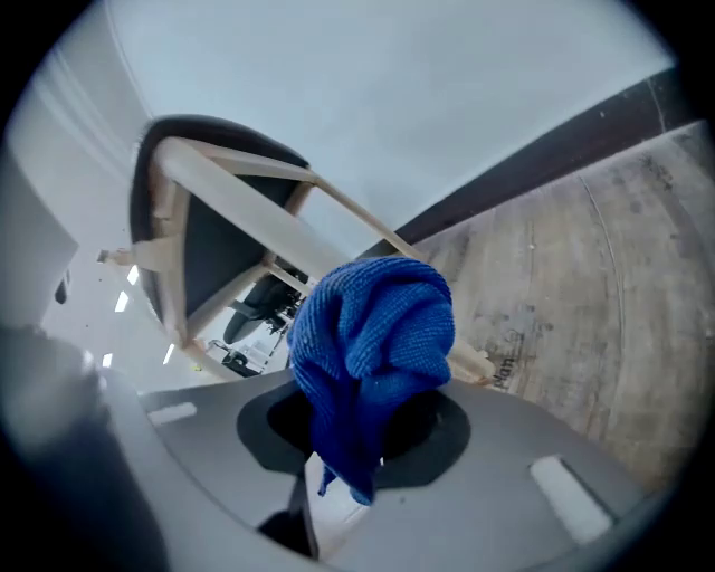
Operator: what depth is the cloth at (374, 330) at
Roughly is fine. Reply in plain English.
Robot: About 3 inches from the camera.
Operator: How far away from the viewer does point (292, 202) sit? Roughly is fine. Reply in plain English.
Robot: 16 inches or so.
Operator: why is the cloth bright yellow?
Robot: the cloth isn't yellow, it's blue.
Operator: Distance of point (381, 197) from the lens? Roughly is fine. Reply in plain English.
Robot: Close to 19 inches.
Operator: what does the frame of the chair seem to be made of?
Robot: it looks like it's made of pale wood.
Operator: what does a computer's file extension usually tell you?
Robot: it usually tells you what type of file it is, like .txt for plain text.
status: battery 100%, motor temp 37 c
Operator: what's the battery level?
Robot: 100%
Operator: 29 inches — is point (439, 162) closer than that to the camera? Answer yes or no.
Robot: yes
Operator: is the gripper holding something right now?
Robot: yes, it's holding a bunched-up piece of fabric.
